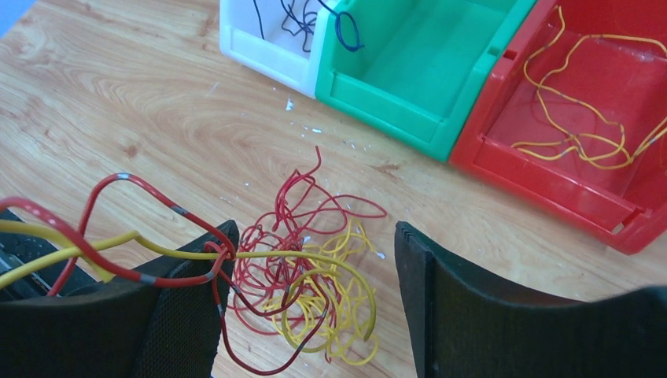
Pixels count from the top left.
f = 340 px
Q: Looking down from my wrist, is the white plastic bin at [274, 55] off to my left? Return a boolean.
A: true
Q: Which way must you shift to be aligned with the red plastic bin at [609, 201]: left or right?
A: right
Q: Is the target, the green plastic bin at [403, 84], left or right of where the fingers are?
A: right
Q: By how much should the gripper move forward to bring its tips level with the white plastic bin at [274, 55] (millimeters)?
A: 198 millimeters
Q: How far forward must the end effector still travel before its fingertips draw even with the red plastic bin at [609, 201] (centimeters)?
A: 3.9 centimeters
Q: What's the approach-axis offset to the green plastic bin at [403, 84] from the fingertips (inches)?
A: 7.2 inches
